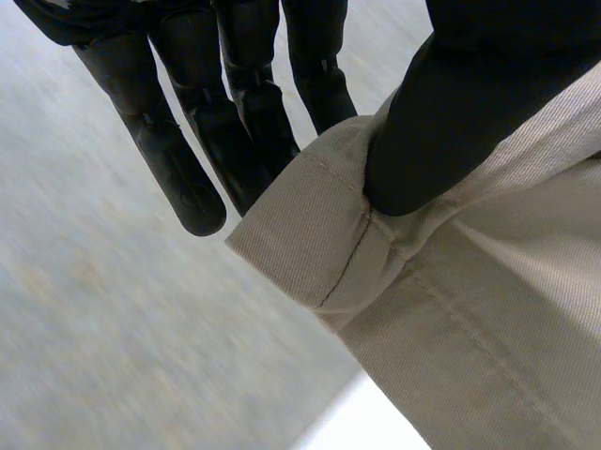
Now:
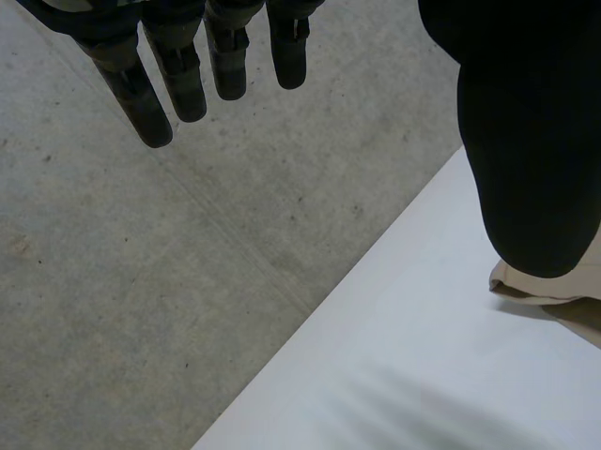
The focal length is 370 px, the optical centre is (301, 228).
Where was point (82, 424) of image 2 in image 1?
out of view
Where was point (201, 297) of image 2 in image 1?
[267, 334]
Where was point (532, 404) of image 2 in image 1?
out of view
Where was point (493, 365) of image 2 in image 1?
out of view
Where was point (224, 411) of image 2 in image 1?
out of view
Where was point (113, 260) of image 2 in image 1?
[178, 289]
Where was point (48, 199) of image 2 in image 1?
[116, 221]
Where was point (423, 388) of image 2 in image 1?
out of view
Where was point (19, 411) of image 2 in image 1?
out of view
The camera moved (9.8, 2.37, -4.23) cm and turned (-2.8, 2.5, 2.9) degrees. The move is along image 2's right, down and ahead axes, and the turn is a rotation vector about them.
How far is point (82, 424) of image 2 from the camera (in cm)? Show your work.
Same point in image 1: out of view, so can't triangulate
Estimated depth: about 54.8 cm
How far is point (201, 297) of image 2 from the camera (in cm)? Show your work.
Same point in image 1: (267, 334)
Lens distortion: small
Corrected for the turn = (267, 334) rotated by (2.8, -2.5, -2.9) degrees = (256, 317)
Disparity in x = 256 - 201 = 55 px
Pixels from centre = 256 - 301 = -45 px
Depth = (focal length * move right - pixels from centre * move ahead) / disparity = (370 * 9.8 - (-45) * (-4.23)) / 55 = (3626 - 190.35) / 55 = 3435.65 / 55 = 62.5 cm
